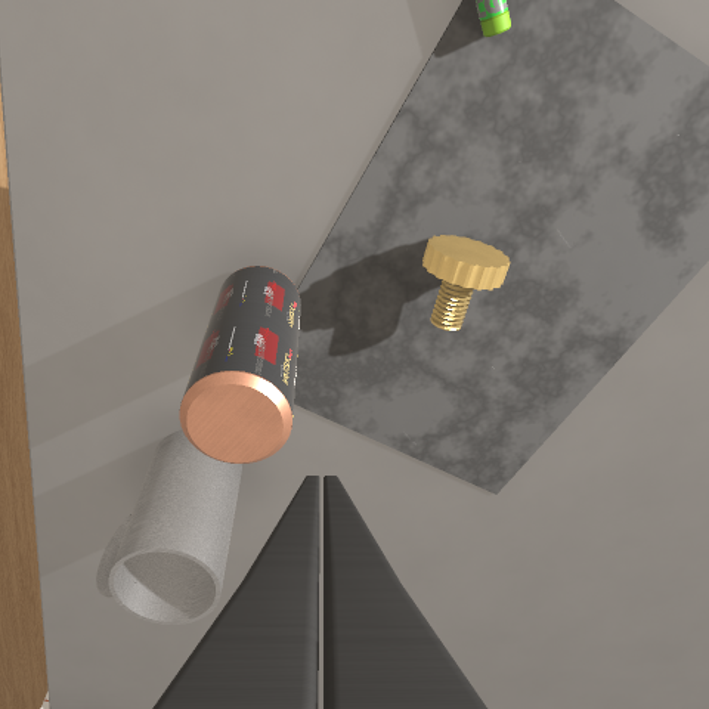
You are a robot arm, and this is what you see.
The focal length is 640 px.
Checking alignment with the can at pixel (245, 370): does the arm go left or right?
Answer: Left
The mug at pixel (175, 523) within 0.2 meters of the fingers' ends?
Answer: Nope
Gripper fingertips — closer to the bolt at pixel (461, 271) or the spot at (222, 182)?
Answer: The bolt at pixel (461, 271)
Determine the axial distance between the fingertips and the spot at (480, 9). (in meters)
Answer: 0.251 meters
